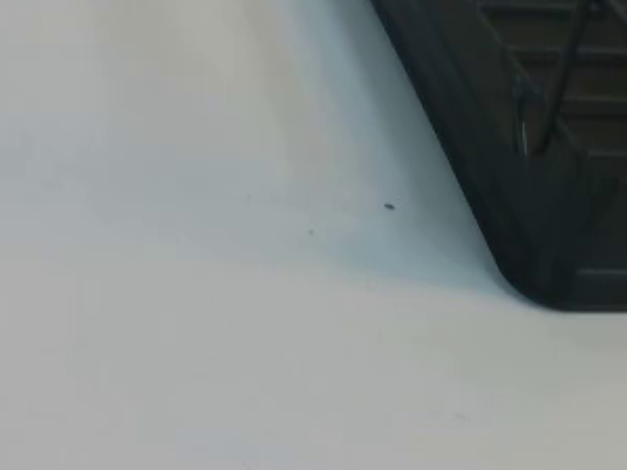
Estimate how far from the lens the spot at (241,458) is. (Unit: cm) about 32.0cm
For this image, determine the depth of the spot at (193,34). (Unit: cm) about 48.1cm
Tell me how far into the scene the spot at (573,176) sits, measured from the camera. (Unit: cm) about 36.8cm
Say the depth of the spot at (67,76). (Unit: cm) about 44.5cm
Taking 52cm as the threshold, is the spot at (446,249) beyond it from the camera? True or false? false
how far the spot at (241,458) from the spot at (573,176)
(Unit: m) about 0.128m
